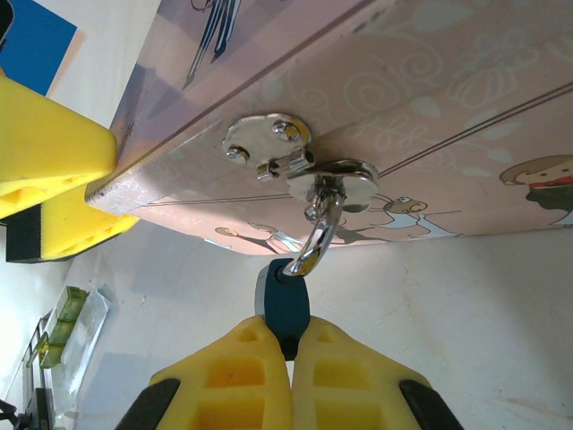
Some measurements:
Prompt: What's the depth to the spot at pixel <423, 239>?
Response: 11.9 cm

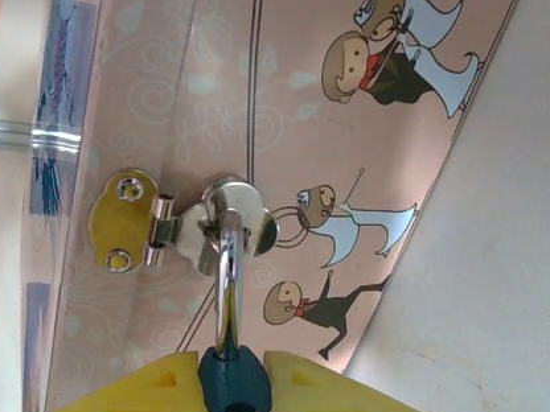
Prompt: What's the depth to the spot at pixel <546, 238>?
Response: 10.6 cm

